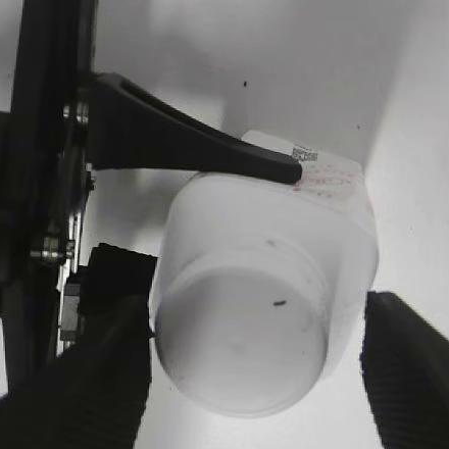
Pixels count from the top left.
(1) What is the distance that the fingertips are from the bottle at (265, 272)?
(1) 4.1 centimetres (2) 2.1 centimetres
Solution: (2)
